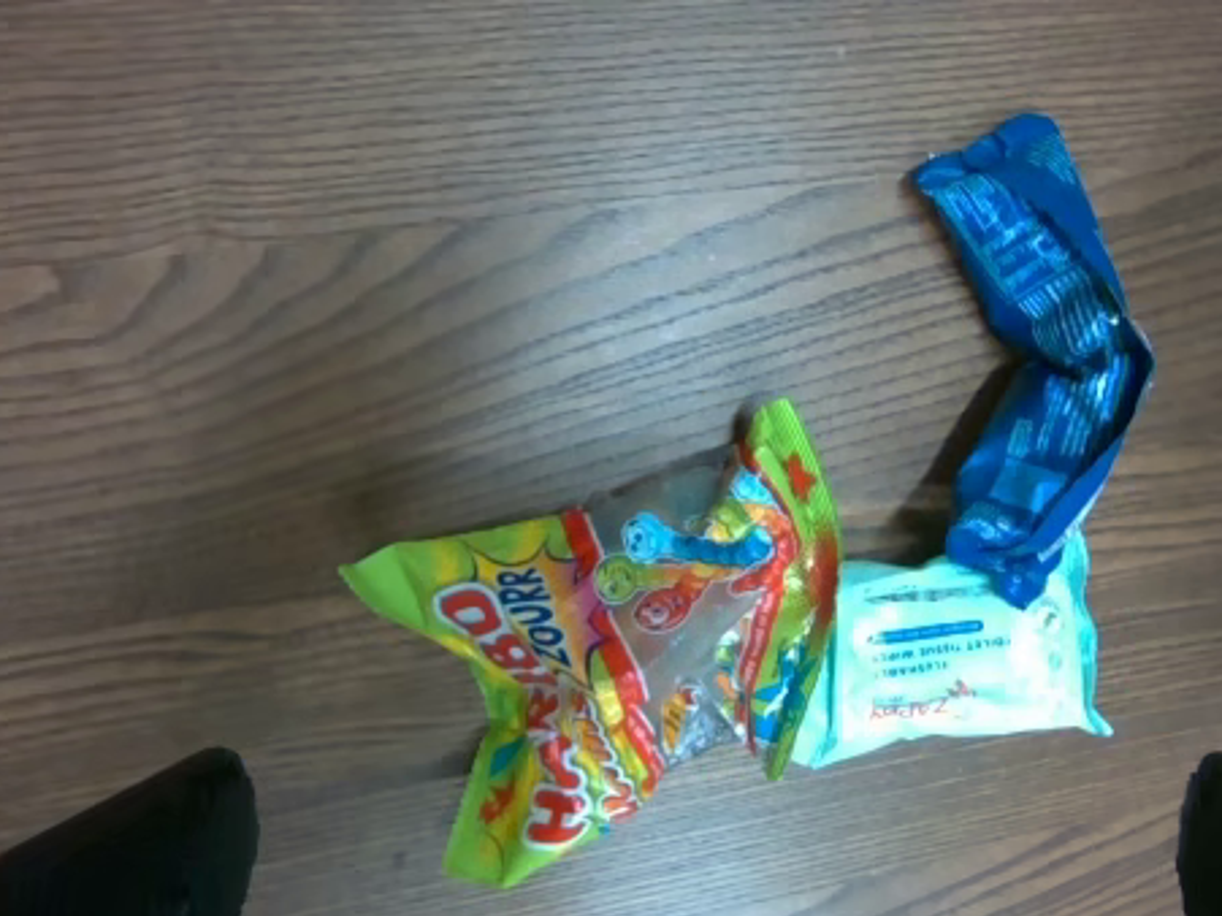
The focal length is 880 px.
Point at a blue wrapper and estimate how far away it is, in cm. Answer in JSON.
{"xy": [1006, 191], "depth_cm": 31.6}
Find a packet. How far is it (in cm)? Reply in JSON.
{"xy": [952, 665], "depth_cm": 33.2}
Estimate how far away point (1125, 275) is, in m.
0.360
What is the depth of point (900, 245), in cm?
34.0
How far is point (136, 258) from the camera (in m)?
0.291
